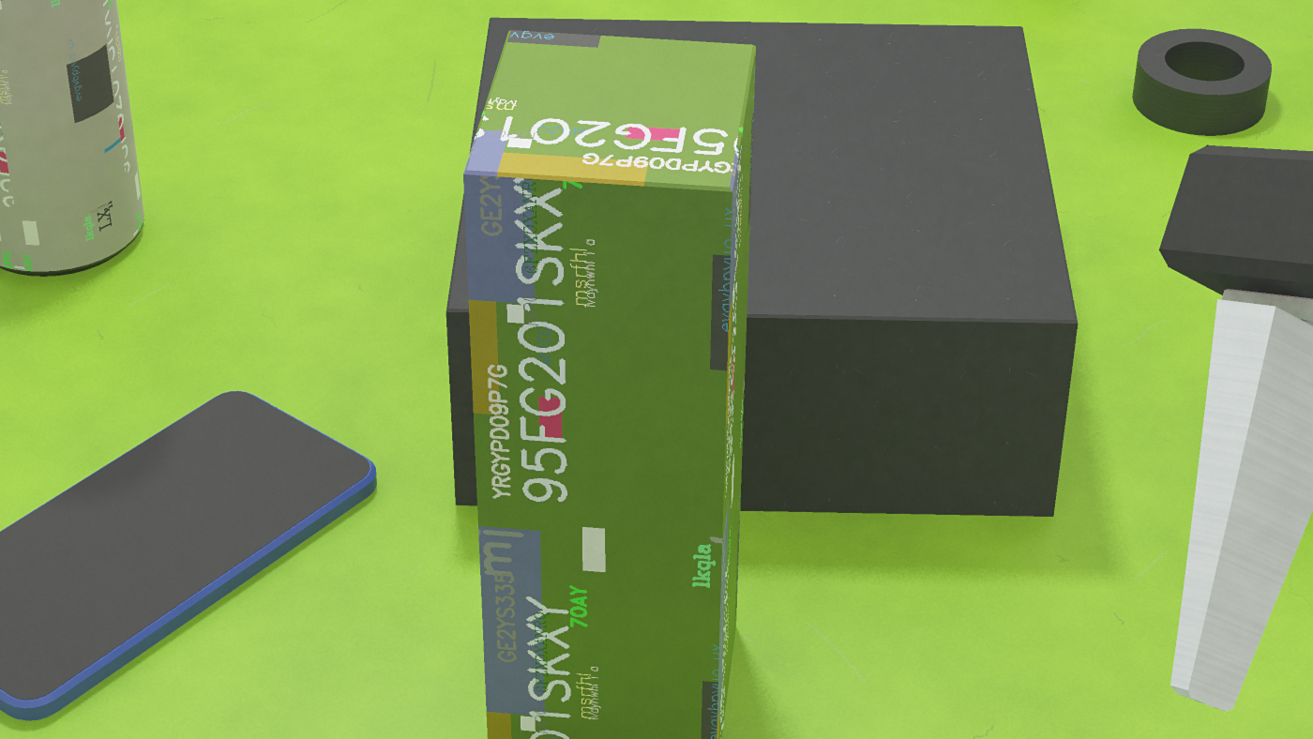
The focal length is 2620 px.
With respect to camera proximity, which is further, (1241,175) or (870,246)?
(870,246)

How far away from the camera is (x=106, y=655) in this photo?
31.20 inches

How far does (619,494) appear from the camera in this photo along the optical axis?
27.45 inches

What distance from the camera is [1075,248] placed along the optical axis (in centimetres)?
98.8

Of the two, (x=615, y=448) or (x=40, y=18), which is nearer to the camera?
(x=615, y=448)

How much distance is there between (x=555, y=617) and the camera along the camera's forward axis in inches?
28.57

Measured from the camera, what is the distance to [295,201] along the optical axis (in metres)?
1.011

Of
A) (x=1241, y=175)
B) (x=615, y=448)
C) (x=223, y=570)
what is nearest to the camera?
(x=1241, y=175)

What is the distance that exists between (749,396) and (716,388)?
16.1 cm

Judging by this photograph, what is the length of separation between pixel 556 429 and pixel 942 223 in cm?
21.7

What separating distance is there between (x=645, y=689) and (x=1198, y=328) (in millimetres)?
307

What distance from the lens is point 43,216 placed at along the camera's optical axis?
94.8 centimetres

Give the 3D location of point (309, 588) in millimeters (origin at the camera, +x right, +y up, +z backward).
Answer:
(-110, -69, -830)

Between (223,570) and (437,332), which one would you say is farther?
(437,332)

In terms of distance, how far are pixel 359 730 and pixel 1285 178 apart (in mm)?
323

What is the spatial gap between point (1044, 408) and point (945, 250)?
0.060m

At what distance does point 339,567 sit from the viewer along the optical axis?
838 millimetres

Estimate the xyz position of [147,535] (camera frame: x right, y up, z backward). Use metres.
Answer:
(-0.162, -0.053, -0.837)

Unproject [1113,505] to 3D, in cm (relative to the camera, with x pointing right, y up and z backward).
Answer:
(15.1, -4.5, -86.6)

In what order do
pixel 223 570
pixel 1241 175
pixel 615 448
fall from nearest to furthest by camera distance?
pixel 1241 175 → pixel 615 448 → pixel 223 570

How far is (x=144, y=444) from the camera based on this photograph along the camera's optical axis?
875 mm

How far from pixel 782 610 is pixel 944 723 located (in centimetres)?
6.8

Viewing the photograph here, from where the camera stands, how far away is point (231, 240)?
98.8cm
